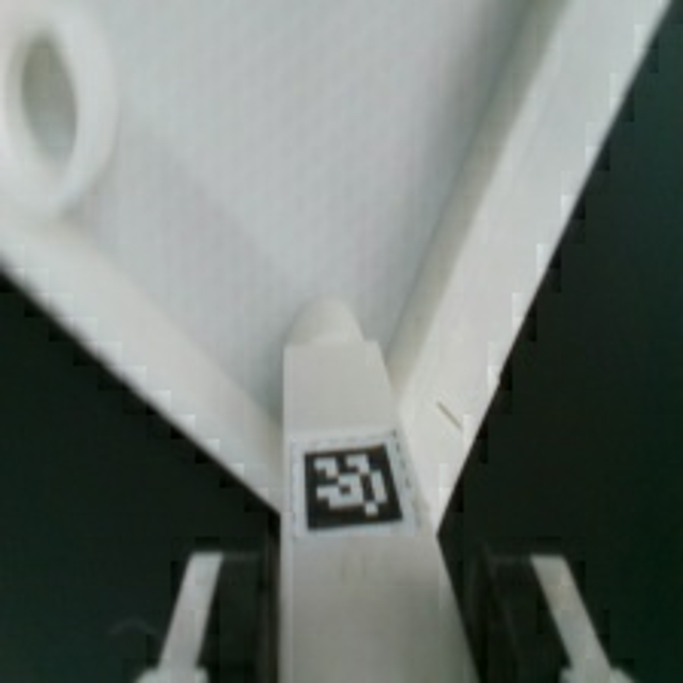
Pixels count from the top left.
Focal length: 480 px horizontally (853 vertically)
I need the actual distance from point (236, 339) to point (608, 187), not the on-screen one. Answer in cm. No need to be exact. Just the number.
15
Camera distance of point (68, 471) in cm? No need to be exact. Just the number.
18
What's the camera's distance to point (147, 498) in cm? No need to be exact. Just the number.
19
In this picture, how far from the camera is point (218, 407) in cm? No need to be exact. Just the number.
18
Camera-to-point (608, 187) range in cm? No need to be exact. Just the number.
19
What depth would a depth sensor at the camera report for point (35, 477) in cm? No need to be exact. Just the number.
18
